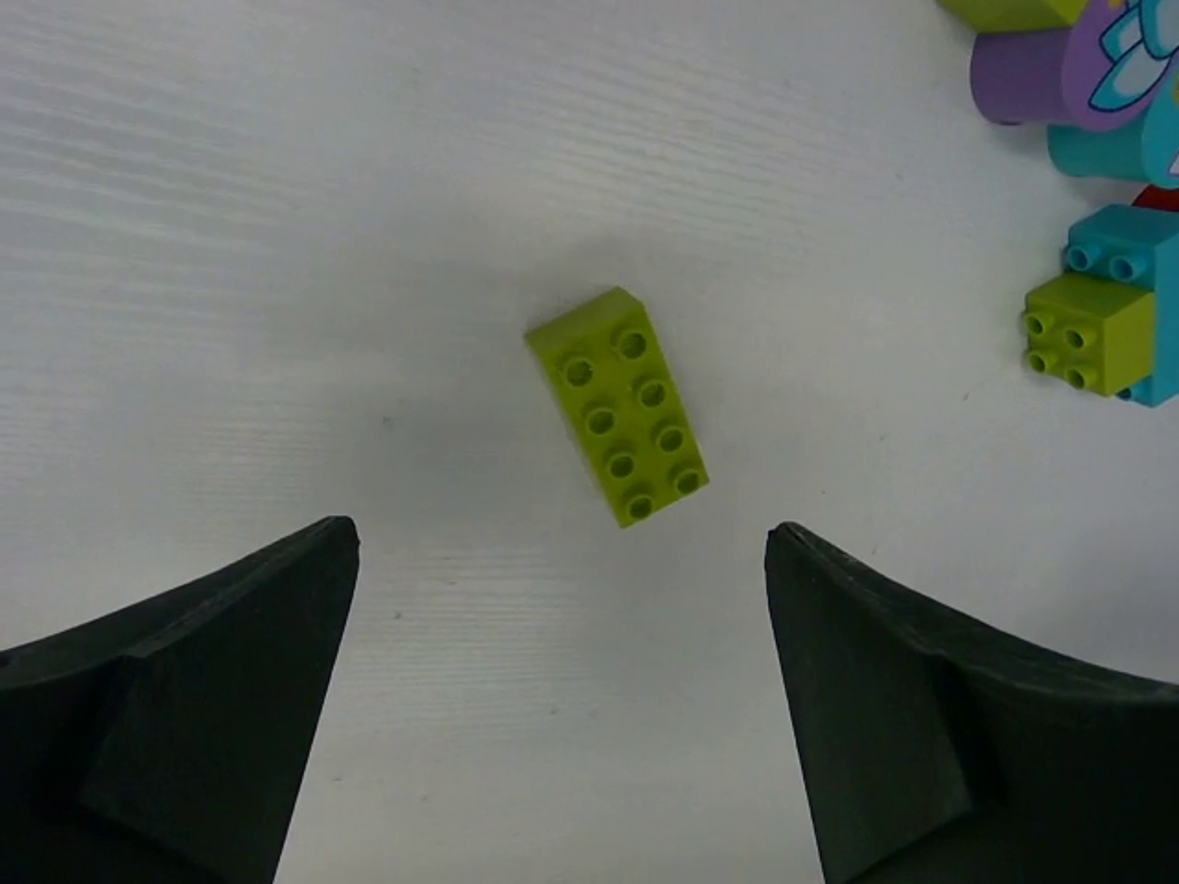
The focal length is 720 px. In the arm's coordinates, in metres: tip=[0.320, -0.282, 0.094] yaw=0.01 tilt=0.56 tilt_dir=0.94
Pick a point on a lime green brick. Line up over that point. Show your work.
Lime green brick: at (599, 354)
Spot straight below the gripper: (480, 414)
Error right in the image ~ 0.029 m
Error up in the image ~ 0.020 m
Image right, in the arm's axes = (cos(yaw), sin(yaw)) = (cos(0.01), sin(0.01)) = (1.000, 0.010)
Image up, in the arm's axes = (-sin(yaw), cos(yaw)) = (-0.010, 1.000)
Move = error right * image right + error up * image up = 0.029 * (1.000, 0.010) + 0.020 * (-0.010, 1.000) = (0.029, 0.020) m
New position = tip + move = (0.320, -0.282) + (0.029, 0.020) = (0.349, -0.262) m
Distance to move = sqrt(0.029**2 + 0.020**2) = 0.035 m
Lined up to begin with (within 0.02 m)? 0.035 >= 0.02, so no
